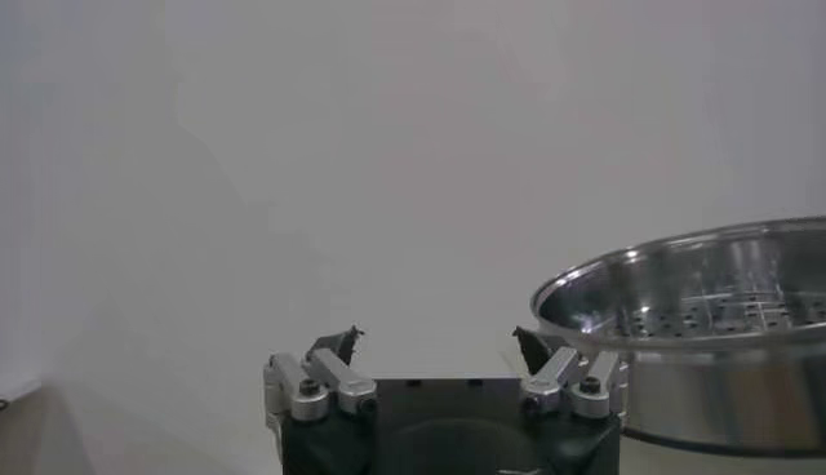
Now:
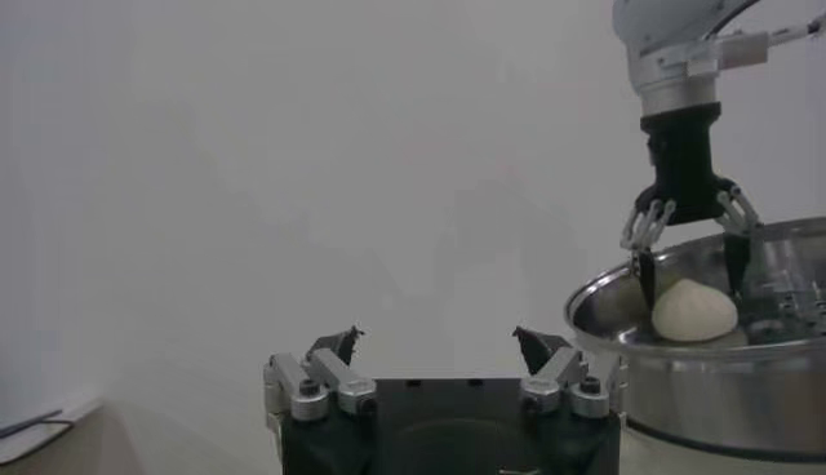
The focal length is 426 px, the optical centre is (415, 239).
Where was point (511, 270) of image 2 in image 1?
[483, 262]
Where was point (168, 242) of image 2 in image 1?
[125, 215]
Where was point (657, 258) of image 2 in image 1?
[627, 255]
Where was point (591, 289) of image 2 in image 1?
[560, 282]
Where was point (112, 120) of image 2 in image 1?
[69, 82]
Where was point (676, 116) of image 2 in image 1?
moved
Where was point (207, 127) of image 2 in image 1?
[172, 96]
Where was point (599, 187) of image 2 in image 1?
[575, 183]
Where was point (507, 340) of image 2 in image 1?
[475, 333]
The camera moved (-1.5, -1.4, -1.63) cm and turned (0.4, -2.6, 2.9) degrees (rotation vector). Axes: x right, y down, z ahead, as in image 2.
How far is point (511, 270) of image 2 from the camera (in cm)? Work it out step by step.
In image 1: (483, 262)
Lens distortion: small
With the camera's turn undone = (483, 262) rotated by (-0.4, 2.6, -2.9) degrees = (504, 261)
Disparity in y = 261 - 270 = -9 px, too small to triangulate
Depth ≈ 65.8 cm
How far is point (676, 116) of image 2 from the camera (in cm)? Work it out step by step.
In image 1: it moved, so can't triangulate
Depth ≈ 37.9 cm
